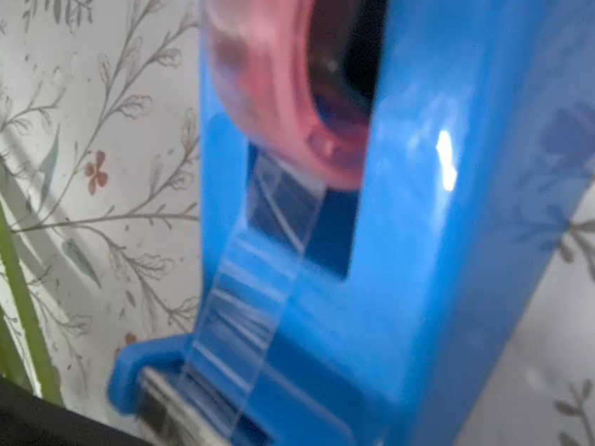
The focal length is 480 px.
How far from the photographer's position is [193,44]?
0.15m

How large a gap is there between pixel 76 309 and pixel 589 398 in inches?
6.30

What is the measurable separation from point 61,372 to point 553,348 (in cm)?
16.1

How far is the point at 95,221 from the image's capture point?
6.75 inches

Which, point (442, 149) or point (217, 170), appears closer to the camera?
point (442, 149)

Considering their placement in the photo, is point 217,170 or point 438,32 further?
point 217,170

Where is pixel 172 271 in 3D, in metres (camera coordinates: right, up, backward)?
(-0.036, -0.014, -0.144)

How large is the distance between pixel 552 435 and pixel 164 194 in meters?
0.12

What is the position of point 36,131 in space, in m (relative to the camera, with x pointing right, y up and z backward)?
(-0.103, 0.033, -0.205)

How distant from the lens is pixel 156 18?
0.17 meters

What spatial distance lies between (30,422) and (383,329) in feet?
0.34

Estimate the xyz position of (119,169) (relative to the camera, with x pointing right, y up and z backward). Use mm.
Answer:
(-58, 16, -167)

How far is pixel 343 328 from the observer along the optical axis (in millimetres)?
68

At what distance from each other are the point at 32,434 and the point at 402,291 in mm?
112

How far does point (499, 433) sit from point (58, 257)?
162 mm

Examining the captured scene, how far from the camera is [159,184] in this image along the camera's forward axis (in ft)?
0.50

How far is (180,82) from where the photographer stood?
0.15 metres

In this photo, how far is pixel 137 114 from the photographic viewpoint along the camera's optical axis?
0.540 ft

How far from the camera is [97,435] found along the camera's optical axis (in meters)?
0.13

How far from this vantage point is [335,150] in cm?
6.4
